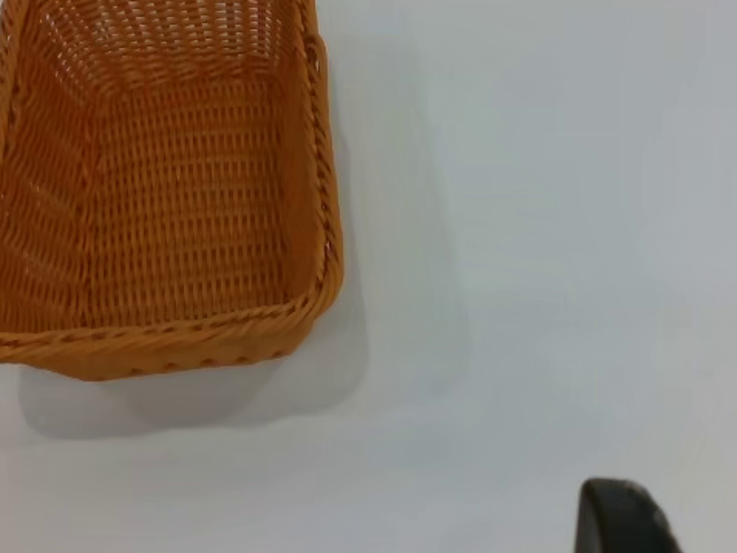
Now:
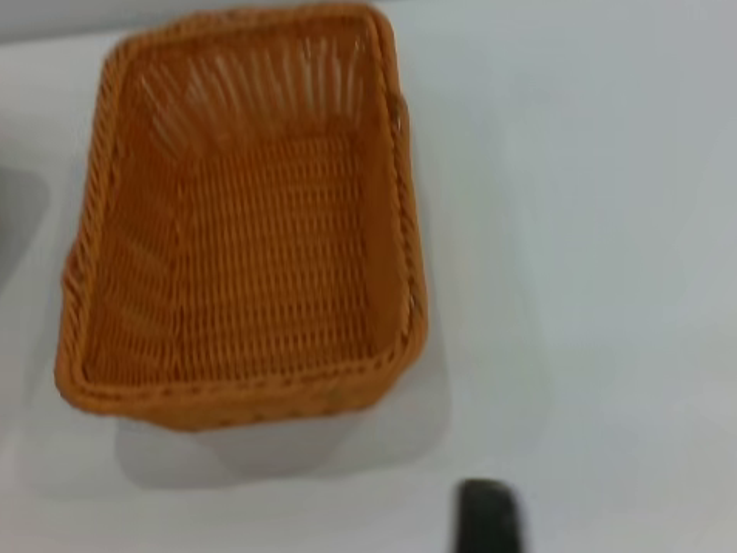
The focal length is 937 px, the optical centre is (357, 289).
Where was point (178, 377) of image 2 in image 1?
[84, 324]
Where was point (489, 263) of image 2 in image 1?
[407, 210]
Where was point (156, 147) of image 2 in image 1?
[62, 86]
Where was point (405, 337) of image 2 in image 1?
[320, 282]
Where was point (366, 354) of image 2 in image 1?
[282, 300]
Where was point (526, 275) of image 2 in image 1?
[444, 223]
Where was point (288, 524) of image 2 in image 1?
[199, 473]
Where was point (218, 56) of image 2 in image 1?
out of view
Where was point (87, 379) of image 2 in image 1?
out of view
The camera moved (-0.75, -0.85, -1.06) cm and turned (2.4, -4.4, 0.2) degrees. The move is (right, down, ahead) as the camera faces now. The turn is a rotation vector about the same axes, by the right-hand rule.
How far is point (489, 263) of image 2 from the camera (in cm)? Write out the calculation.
Match in image 1: (407, 210)
Lens distortion: small
Without the rotation = (407, 210) rotated by (-2.4, 4.4, -0.2) degrees = (479, 249)
Disparity in y = 249 - 263 = -14 px
Pixels from centre = 249 - 289 = -40 px
Depth = (focal length * move down - pixels from centre * move ahead) / disparity = (937 * (-0.85) - (-40) * (-1.06)) / (-14) = (-796.45 - 42.4) / (-14) = -838.85 / (-14) = 59.9 cm
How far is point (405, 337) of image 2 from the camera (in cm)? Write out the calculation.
Match in image 1: (320, 282)
Lens distortion: small
Without the rotation = (320, 282) rotated by (-2.4, 4.4, -0.2) degrees = (392, 321)
Disparity in y = 321 - 337 = -16 px
Pixels from centre = 321 - 289 = 32 px
Depth = (focal length * move down - pixels from centre * move ahead) / disparity = (937 * (-0.85) - 32 * (-1.06)) / (-16) = (-796.45 - (-33.92)) / (-16) = -762.53 / (-16) = 47.7 cm
